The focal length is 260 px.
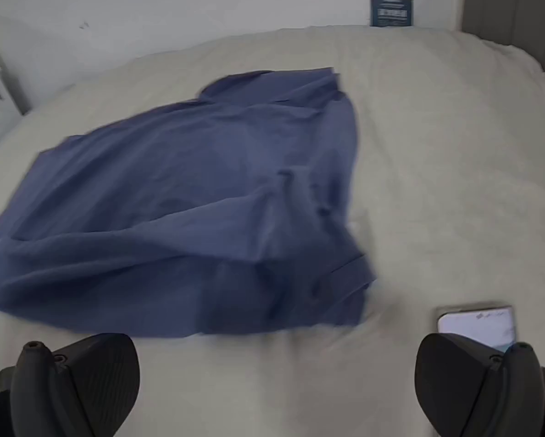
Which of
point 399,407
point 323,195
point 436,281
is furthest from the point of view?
point 323,195

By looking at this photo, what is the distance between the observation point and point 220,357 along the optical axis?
0.547 feet

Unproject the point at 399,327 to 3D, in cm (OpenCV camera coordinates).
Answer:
(9.0, 7.7, 16.1)

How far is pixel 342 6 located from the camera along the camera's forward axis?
0.746 metres

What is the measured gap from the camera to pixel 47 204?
11.24 inches

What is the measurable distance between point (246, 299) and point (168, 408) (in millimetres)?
103

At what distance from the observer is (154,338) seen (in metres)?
0.185

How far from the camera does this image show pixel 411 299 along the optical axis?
0.171m

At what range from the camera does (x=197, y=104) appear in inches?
14.31

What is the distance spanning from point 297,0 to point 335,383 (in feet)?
3.591

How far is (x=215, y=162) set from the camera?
293 mm

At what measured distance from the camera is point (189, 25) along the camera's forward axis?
811mm

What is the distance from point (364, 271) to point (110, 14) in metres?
1.295

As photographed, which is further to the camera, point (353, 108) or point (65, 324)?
point (353, 108)

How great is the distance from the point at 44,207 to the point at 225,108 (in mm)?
305

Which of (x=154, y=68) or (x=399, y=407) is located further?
(x=154, y=68)

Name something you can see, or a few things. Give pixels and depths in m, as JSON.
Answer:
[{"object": "phone", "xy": [475, 323], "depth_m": 0.146}]

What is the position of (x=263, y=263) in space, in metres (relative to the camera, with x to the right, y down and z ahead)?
(-0.007, 0.036, 0.203)
